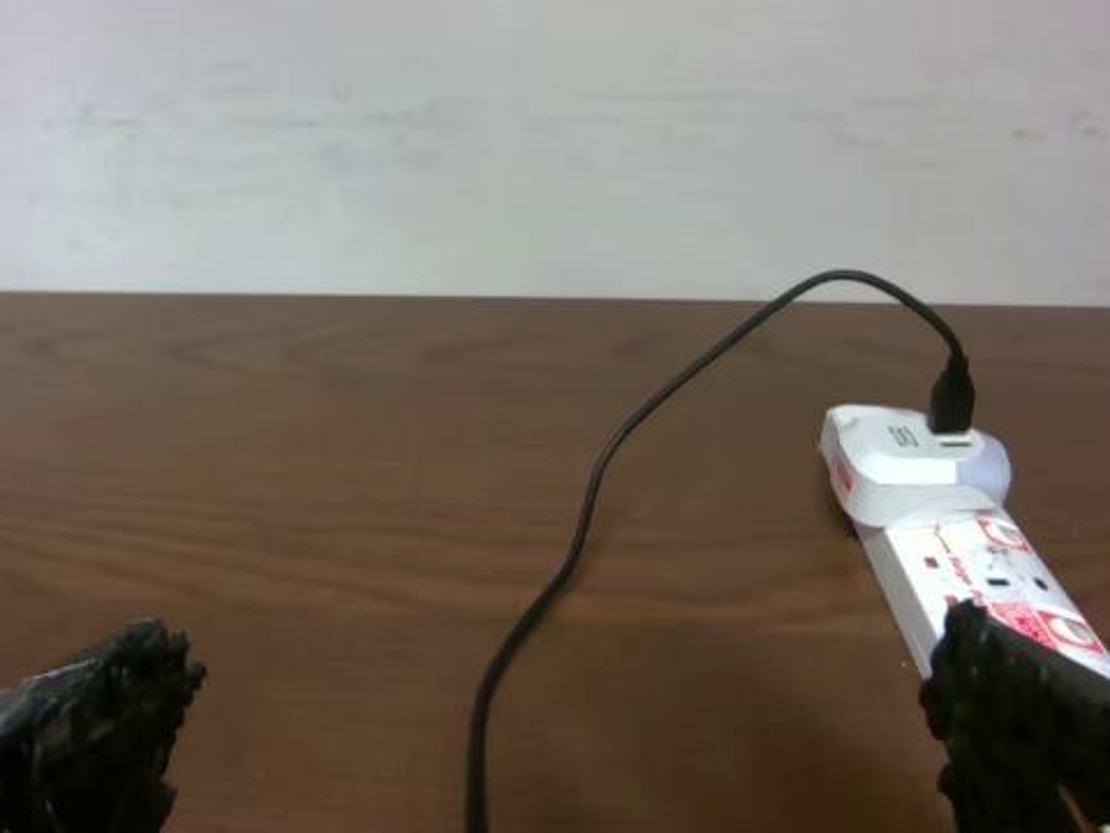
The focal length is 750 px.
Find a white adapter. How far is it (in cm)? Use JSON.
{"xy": [921, 484], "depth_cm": 31.9}
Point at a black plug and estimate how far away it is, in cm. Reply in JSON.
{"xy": [951, 403], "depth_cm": 32.6}
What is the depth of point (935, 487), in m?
0.318
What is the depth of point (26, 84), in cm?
56.3
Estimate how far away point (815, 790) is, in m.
0.251
